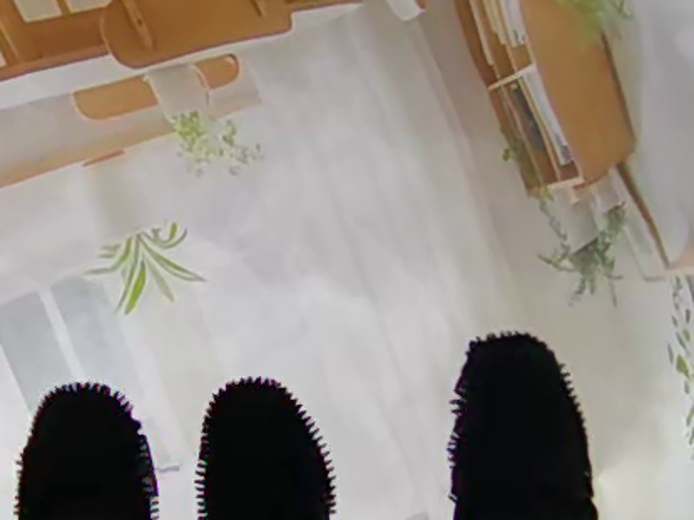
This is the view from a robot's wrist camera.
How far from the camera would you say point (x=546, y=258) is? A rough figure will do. Roughly 94 centimeters
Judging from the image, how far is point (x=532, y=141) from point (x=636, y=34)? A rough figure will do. Roughly 30 centimeters
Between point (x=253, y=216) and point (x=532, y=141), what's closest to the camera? Point (x=253, y=216)
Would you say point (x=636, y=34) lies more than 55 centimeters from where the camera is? Yep
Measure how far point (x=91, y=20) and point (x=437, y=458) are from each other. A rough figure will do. Roughly 45 centimeters
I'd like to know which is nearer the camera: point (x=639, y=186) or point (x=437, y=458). Point (x=437, y=458)
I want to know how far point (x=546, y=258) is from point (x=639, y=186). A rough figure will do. Roughly 23 centimeters
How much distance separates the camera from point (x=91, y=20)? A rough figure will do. Roughly 63 centimeters
